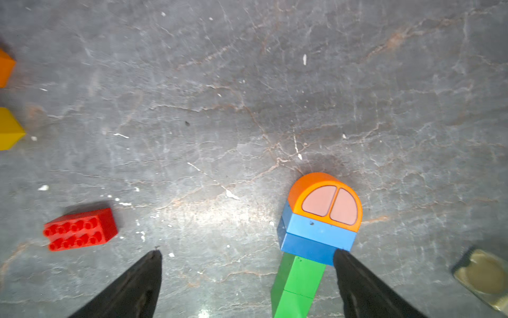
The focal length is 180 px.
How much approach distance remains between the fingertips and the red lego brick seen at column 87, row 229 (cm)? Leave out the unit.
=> 7.4
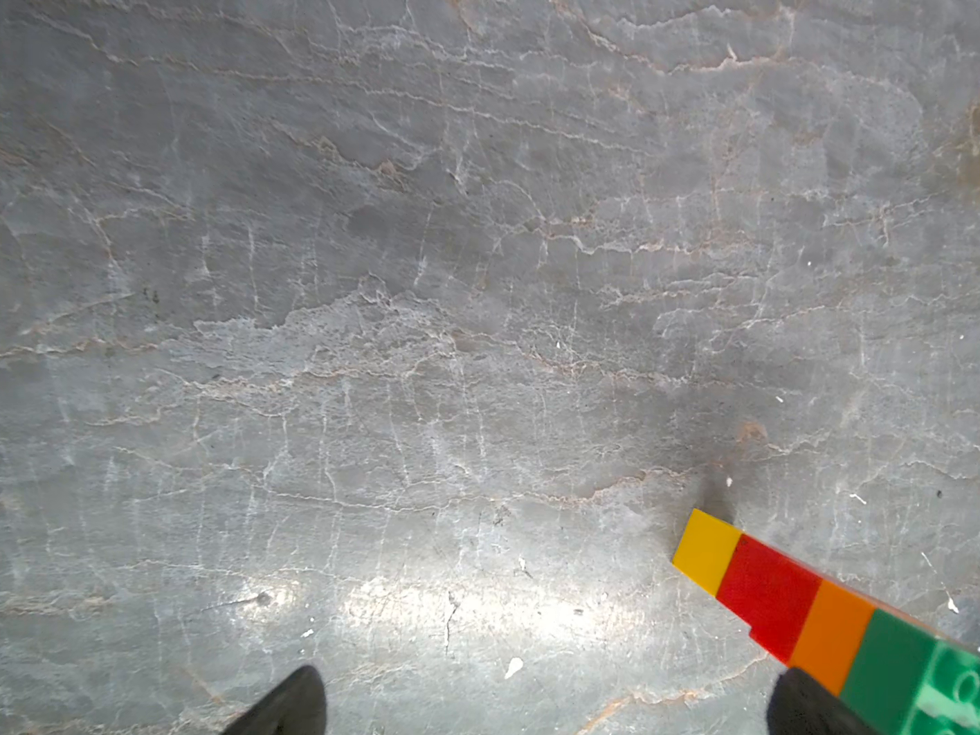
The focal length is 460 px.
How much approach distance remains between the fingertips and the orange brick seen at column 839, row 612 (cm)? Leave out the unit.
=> 4.6
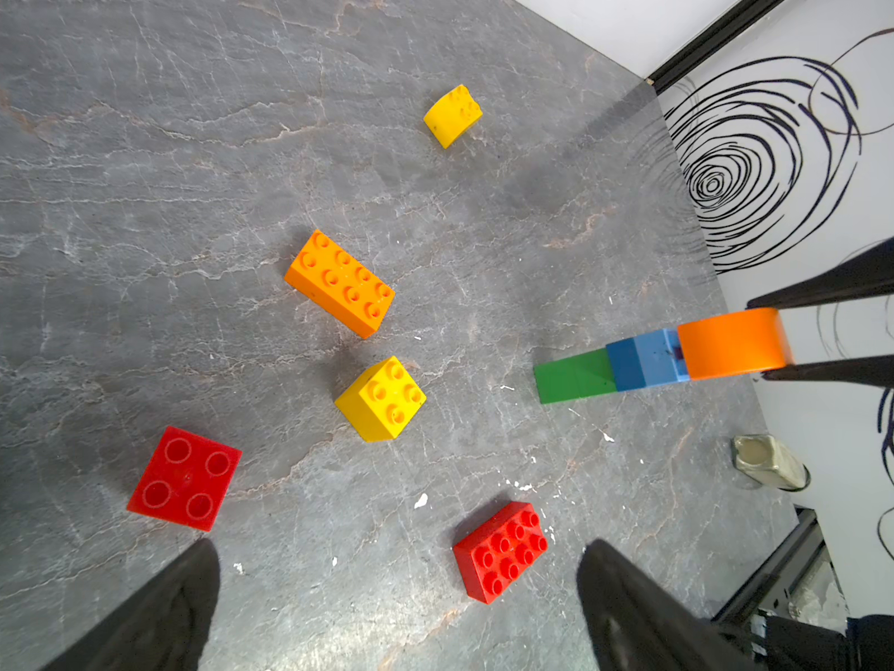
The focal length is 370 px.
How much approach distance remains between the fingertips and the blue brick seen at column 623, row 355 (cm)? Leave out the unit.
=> 15.6
